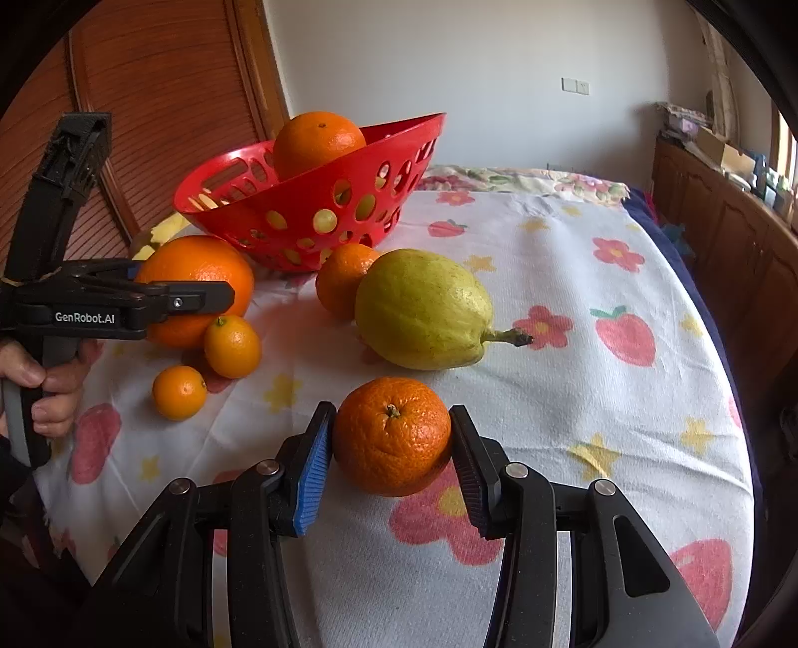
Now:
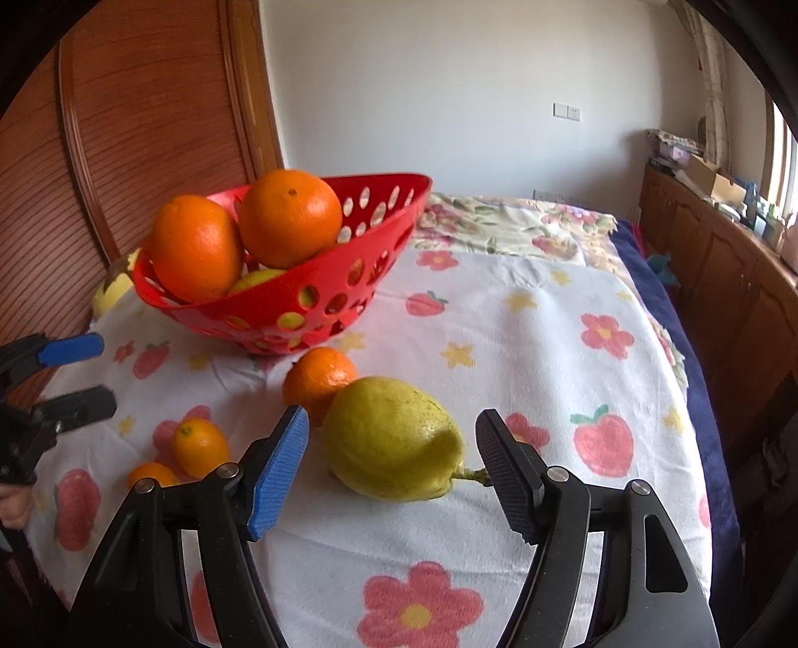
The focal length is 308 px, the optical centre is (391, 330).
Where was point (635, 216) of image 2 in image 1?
[648, 188]
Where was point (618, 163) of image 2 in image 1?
[629, 136]
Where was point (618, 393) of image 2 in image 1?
[633, 298]
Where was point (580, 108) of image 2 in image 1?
[589, 82]
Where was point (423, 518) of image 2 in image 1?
[456, 394]
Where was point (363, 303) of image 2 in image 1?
[389, 220]
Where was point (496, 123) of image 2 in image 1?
[506, 98]
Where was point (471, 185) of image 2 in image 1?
[484, 160]
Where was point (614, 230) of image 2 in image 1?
[626, 197]
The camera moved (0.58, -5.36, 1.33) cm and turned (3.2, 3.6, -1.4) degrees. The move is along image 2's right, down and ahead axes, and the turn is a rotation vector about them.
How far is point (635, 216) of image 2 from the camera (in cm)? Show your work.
Same point in image 1: (648, 188)
Lens distortion: too large to triangulate
Depth ≈ 142.2 cm
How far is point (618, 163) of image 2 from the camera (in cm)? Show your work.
Same point in image 1: (629, 136)
Lens distortion: too large to triangulate
Depth ≈ 130.3 cm
